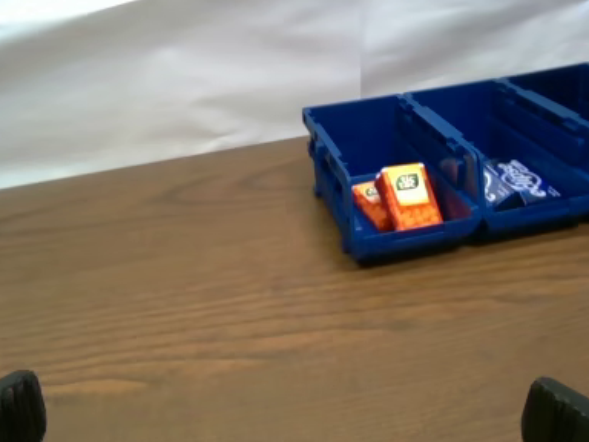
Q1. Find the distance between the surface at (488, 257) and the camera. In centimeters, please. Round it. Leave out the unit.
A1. 39

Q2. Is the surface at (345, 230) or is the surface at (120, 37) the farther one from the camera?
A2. surface at (120, 37)

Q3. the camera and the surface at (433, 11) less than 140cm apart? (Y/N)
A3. Y.

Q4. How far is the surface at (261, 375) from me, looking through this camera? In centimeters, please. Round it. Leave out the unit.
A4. 31

